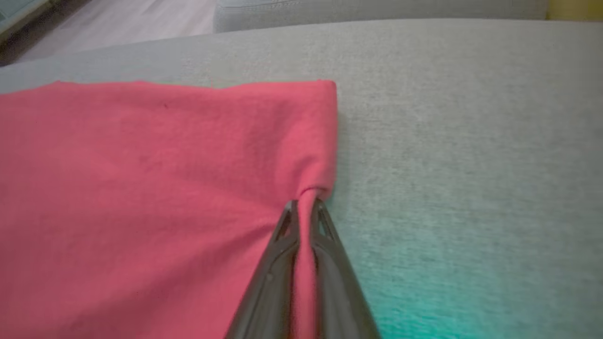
Estimate the distance between the camera and the spot at (87,61). Give it in centimeters. Answer in JSON.
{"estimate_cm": 26.8}

Could you tell me how far apart the spot at (90,28) and the spot at (54,71) really are in centimeters? Answer in JSON.
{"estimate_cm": 174.0}

Depth-wise, the spot at (111,42) or the spot at (90,28): which comes first? Answer in JSON.
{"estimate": "spot at (111,42)"}

Can you tell how far the spot at (54,71) is from the camera in centimeters? Answer in JSON.
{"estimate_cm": 26.6}

what is distance of the spot at (169,20) to the camera
Give it in centimeters. Answer in JSON.
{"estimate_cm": 120.3}

What's the distance to the spot at (189,28) from the camera position in centimeters? Answer in JSON.
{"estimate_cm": 111.2}

